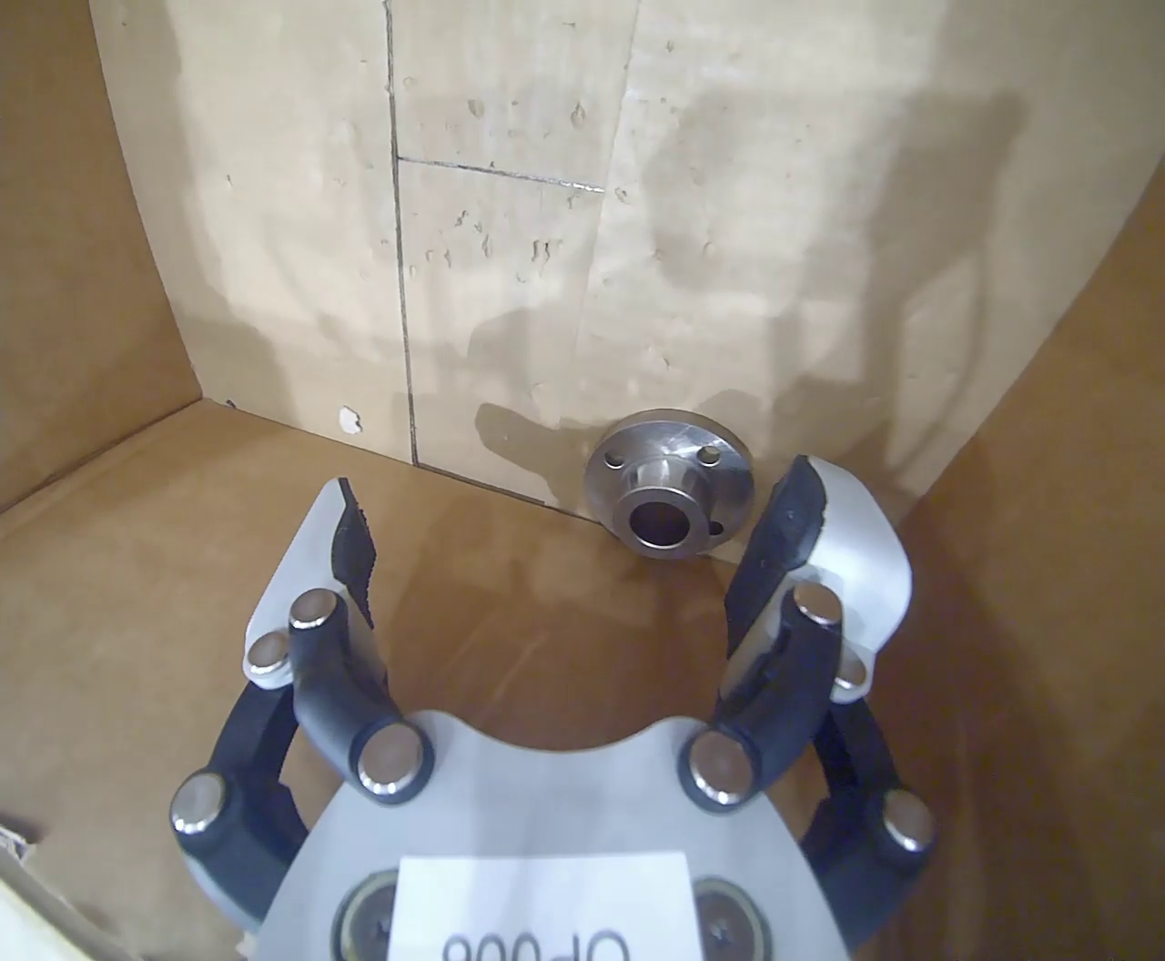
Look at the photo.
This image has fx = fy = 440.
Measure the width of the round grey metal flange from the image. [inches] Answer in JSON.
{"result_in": 2.4}
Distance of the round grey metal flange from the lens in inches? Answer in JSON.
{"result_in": 5.7}
